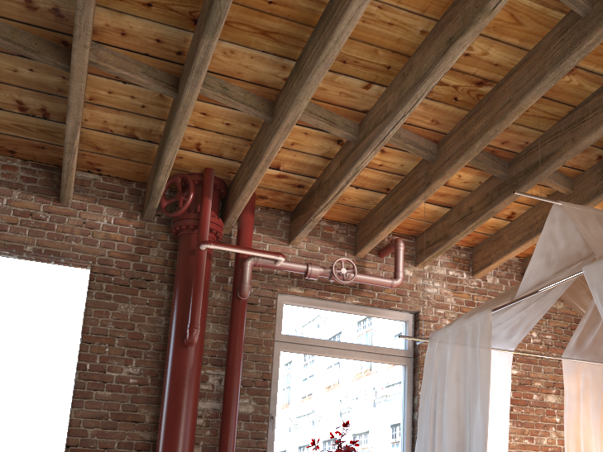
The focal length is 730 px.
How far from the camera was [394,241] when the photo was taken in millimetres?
6054

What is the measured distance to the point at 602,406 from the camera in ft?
16.6

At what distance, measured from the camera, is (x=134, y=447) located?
5.19m

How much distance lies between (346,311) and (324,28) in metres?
2.84

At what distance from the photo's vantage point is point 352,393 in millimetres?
5942

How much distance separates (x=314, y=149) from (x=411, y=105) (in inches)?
46.1

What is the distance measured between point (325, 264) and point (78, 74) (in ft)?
8.70

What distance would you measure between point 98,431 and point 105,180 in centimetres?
189

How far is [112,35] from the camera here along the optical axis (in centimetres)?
433

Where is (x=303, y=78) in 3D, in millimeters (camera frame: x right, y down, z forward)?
(18, -801, 4174)

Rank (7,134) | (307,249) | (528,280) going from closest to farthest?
(528,280) < (7,134) < (307,249)

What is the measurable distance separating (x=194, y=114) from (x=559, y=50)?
2.33 meters

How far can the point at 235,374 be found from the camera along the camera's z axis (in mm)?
5345

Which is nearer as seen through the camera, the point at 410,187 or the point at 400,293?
the point at 410,187

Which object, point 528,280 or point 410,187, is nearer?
point 528,280

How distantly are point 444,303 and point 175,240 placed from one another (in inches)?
94.0

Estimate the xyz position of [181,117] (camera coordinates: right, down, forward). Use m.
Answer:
(-0.70, -0.63, 4.52)

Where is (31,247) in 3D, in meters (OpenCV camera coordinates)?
(-1.91, 0.17, 5.47)

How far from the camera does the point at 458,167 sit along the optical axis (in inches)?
191

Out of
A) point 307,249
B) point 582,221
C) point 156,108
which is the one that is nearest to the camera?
point 582,221

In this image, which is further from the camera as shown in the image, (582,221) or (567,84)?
(567,84)

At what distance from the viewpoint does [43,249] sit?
5.49 m

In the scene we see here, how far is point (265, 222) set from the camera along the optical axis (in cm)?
612
